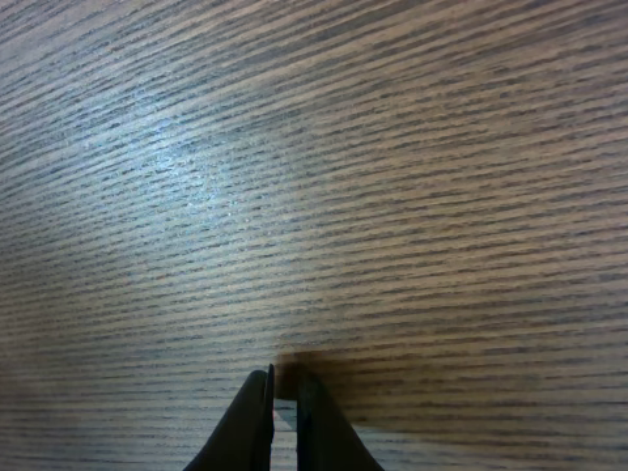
Pixel (391, 372) or pixel (85, 419), farther from camera?

Pixel (85, 419).

From this vantage point, how far off is pixel (340, 225)?

89 mm.

Let me know the depth of pixel (306, 295).

94 mm.

How far apart, point to point, are pixel (85, 419) and pixel (391, 372)?

92 mm.

Let me know the depth of pixel (245, 342).

100 mm.

